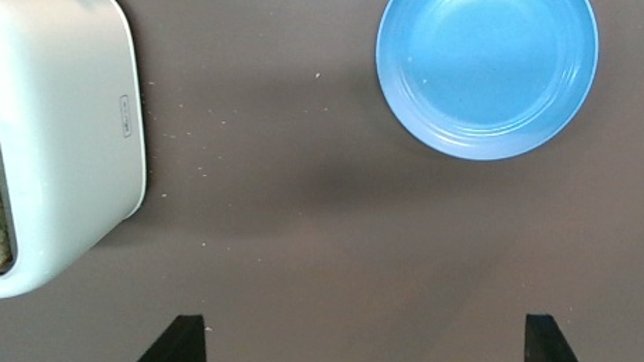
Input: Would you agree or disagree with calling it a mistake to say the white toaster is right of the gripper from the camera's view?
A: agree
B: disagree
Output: A
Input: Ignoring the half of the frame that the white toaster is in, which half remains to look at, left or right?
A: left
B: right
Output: B
